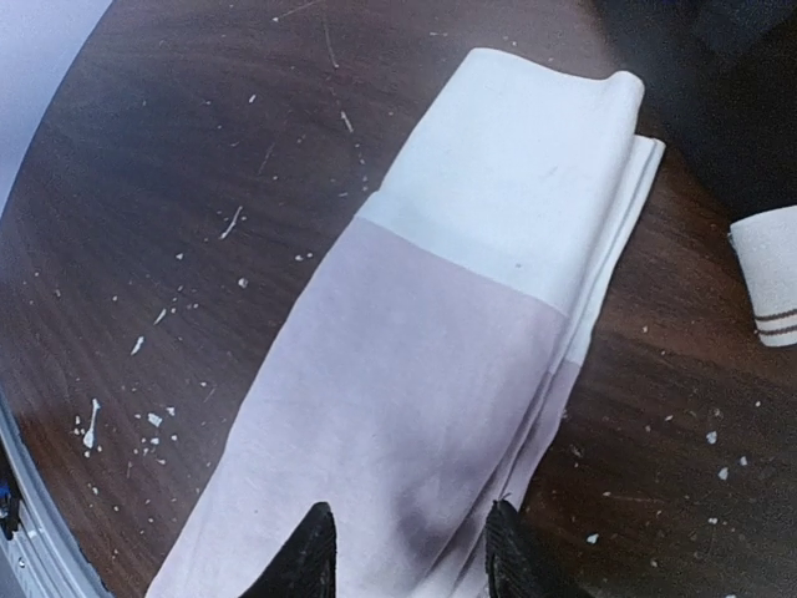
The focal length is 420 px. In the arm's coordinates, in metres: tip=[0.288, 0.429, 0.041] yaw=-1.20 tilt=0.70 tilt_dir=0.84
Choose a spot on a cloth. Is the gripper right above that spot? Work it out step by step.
Cloth: pixel (405, 401)
Spot straight below the gripper: (434, 503)
Gap right in the image: about -0.009 m
Gap up in the image: about 0.029 m
Image right, in the arm's axes = (cos(yaw), sin(yaw)) = (cos(-1.20), sin(-1.20)) = (0.362, -0.932)
Image up, in the arm's axes = (-sin(yaw), cos(yaw)) = (0.932, 0.362)
Move = gap right * image right + gap up * image up = -0.009 * (0.362, -0.932) + 0.029 * (0.932, 0.362) = (0.024, 0.019) m
Target = tip + move = (0.288, 0.429) + (0.024, 0.019) = (0.312, 0.448) m
Length of the move = sqrt(0.024^2 + 0.019^2) = 0.031 m
Lined up (within 0.02 m)? 0.031 >= 0.02, so no
